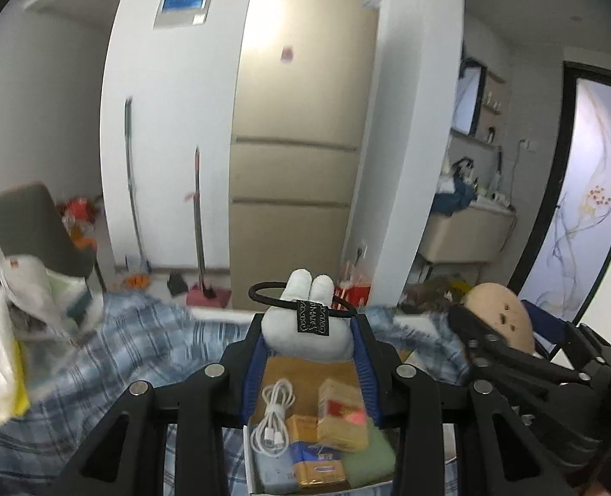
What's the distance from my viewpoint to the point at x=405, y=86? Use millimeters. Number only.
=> 1065
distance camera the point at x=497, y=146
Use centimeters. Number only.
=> 158.8
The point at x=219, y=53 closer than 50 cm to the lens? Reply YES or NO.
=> NO
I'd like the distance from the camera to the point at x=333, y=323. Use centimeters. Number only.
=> 11.6
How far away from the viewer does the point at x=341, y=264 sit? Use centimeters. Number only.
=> 172.9
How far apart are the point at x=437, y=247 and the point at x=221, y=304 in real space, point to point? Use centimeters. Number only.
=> 128.2
